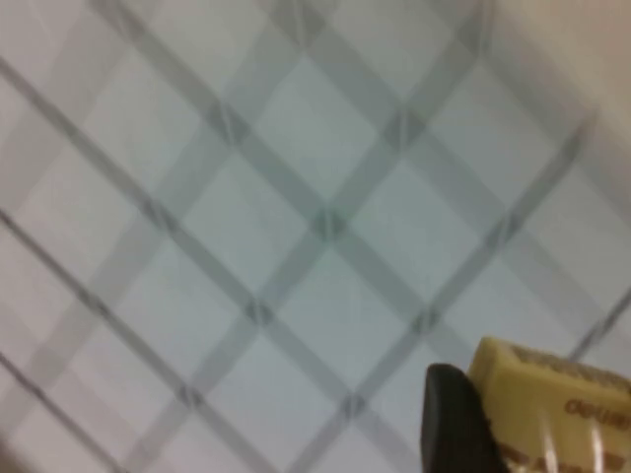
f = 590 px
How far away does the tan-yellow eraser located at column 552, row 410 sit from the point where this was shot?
It's about 10.2 cm away.
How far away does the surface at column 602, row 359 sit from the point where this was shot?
It's about 25.0 cm away.
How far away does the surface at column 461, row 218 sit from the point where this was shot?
It's about 24.3 cm away.
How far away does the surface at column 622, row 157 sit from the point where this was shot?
It's about 23.7 cm away.
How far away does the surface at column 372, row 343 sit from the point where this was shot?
It's about 25.1 cm away.
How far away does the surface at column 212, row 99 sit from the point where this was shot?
It's about 24.3 cm away.
